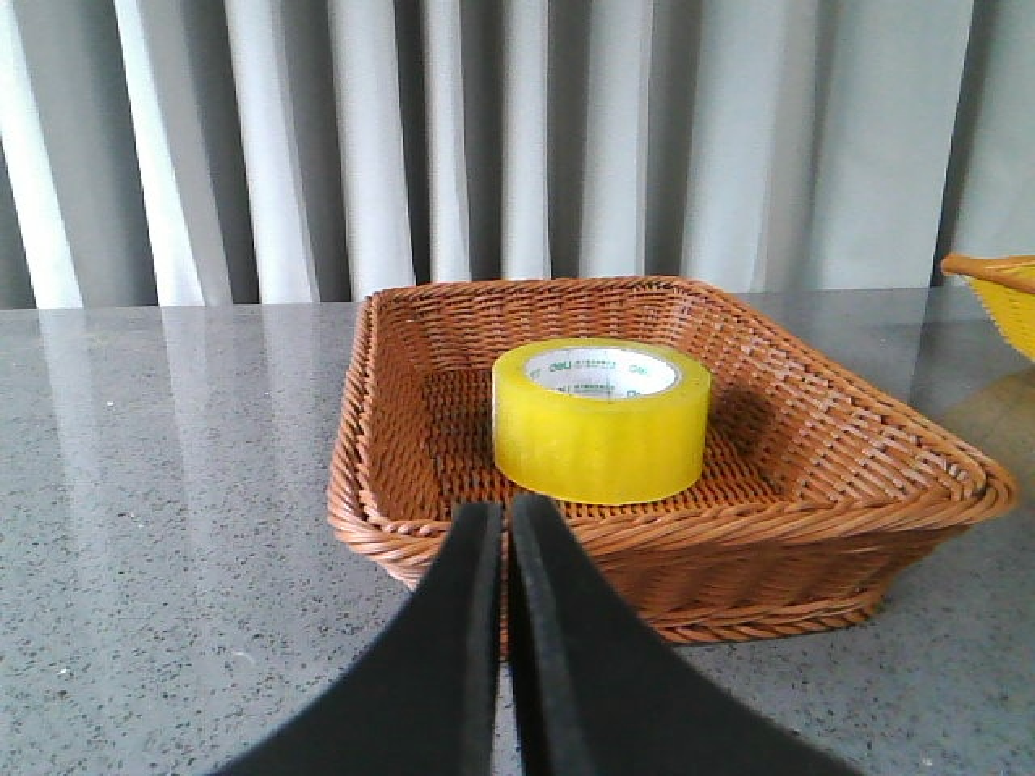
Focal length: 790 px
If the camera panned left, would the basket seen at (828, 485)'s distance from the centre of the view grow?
yes
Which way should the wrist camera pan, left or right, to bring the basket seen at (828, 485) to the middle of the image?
right
